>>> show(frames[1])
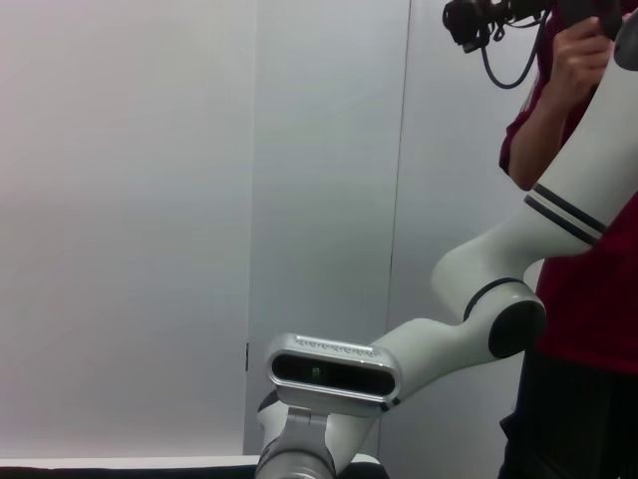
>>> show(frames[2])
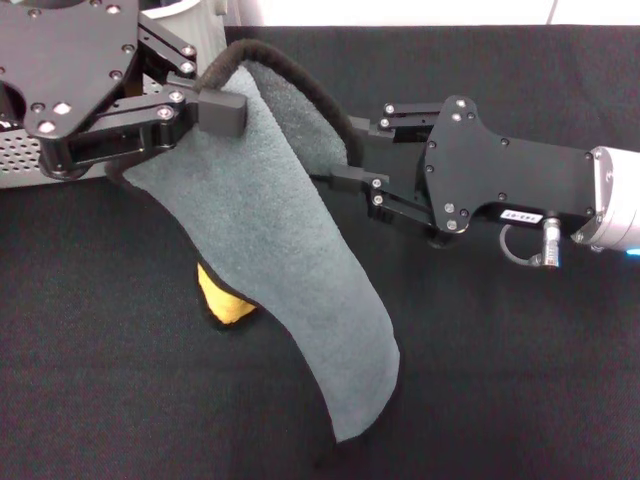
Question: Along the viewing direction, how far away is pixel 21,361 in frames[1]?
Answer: 79.2 cm

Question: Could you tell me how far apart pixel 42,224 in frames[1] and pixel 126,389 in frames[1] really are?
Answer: 24.6 cm

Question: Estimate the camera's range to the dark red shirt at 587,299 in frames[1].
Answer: 88.7 cm

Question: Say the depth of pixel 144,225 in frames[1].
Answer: 80.3 cm

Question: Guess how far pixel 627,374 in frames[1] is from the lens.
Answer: 88.2 cm

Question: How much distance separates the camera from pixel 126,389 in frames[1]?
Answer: 83.0 cm

